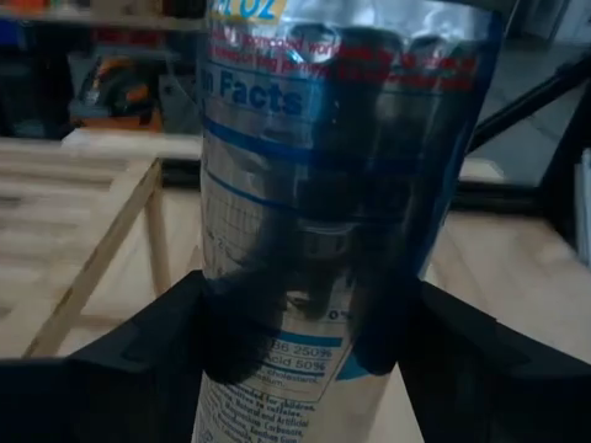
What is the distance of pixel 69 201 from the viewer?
216mm

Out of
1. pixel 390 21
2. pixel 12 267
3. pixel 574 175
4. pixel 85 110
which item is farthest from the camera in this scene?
pixel 85 110

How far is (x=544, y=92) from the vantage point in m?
0.485

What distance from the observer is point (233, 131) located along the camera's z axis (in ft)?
0.219

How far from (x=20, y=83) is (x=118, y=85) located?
738 mm

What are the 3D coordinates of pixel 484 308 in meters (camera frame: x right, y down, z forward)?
(0.194, 0.089, 0.421)

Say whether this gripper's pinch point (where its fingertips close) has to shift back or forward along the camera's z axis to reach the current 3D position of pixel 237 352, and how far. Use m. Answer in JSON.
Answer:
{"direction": "back", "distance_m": 0.026}

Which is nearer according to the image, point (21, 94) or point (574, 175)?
point (574, 175)

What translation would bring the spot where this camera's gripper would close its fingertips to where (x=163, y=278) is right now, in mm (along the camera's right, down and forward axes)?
(-114, 28, 218)

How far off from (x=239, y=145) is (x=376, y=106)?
0.023 metres

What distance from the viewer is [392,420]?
1.004 feet

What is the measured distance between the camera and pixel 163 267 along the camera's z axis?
321 mm

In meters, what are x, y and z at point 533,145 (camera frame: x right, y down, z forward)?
(1.843, -0.587, 3.200)

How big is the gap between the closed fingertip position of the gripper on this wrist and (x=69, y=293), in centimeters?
11.1

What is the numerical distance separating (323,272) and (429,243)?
22 mm

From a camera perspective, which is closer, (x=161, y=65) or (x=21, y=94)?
(x=21, y=94)

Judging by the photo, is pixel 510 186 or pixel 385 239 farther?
pixel 510 186

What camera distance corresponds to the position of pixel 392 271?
0.075 meters

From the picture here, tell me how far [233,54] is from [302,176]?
22 mm

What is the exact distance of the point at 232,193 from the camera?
2.82 inches

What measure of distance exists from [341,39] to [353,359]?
0.196 ft

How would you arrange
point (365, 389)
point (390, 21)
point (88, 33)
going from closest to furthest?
point (390, 21) → point (365, 389) → point (88, 33)

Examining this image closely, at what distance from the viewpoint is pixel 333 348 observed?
0.260 feet

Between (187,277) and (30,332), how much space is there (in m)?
0.089

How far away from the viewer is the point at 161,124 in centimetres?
217.4

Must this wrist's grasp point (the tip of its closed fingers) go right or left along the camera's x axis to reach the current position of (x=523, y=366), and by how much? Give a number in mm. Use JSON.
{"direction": "right", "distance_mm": 31}

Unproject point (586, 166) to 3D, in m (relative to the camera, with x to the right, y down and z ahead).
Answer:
(0.367, -0.069, 0.525)
